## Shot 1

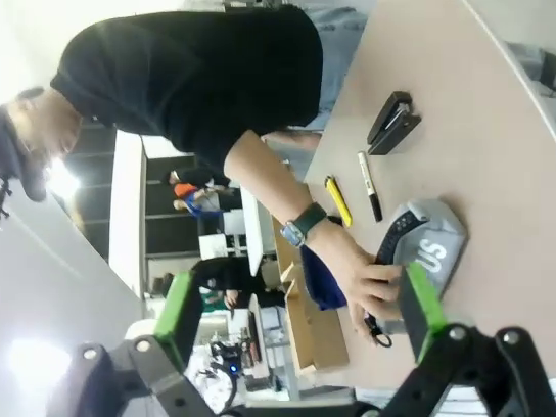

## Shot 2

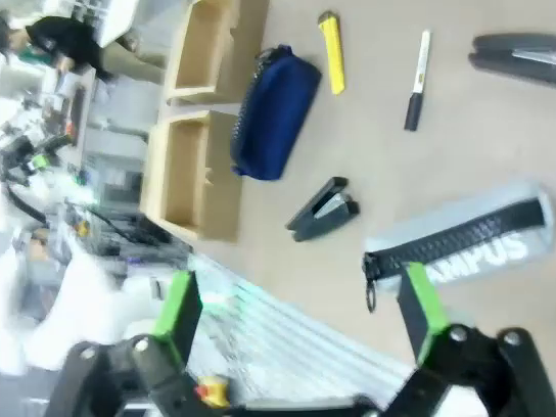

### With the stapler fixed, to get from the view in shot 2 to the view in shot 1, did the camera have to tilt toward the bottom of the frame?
Yes

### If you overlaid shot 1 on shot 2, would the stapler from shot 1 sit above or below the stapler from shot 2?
Above

